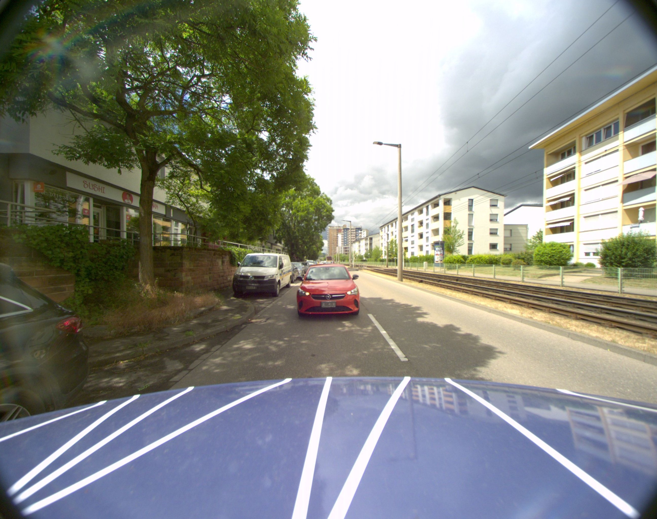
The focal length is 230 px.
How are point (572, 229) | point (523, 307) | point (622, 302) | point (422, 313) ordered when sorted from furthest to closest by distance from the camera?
point (572, 229)
point (622, 302)
point (523, 307)
point (422, 313)

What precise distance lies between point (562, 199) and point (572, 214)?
2918mm

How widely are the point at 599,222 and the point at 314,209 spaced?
28503 millimetres

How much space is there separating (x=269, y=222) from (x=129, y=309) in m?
4.43

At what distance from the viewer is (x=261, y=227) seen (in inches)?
323

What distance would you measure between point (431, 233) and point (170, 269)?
155 ft

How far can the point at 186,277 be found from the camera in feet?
26.3

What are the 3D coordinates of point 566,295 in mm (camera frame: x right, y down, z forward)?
(11240, 1560, 10943)

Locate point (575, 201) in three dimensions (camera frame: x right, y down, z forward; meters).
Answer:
(24.50, -6.04, 23.01)

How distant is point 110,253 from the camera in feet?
21.2

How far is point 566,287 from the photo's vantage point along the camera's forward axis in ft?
40.5

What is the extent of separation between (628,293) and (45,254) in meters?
19.4

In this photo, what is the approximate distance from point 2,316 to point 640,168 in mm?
32026

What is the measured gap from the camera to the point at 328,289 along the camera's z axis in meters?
6.22

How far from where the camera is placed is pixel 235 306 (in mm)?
7973

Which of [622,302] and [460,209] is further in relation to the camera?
[460,209]

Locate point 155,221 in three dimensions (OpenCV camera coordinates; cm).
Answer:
(-971, -226, 1286)

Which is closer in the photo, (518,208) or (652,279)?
(652,279)

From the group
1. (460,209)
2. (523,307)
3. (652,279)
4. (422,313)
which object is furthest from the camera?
(460,209)

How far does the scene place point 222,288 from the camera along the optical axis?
419 inches

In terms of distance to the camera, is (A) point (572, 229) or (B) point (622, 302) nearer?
(B) point (622, 302)

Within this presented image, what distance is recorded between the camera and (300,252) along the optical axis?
35919 mm

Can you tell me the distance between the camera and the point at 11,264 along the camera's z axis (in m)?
3.56
